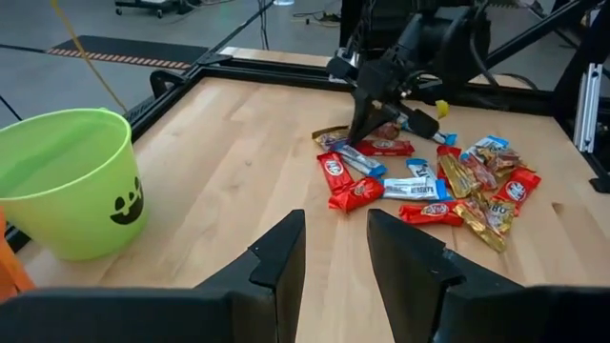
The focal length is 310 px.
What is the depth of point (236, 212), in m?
0.396
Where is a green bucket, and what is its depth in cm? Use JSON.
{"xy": [71, 185], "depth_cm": 26.5}
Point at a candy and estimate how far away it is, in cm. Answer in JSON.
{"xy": [339, 180], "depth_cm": 42.8}
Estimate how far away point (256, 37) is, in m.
3.271
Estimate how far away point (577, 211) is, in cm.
40.6
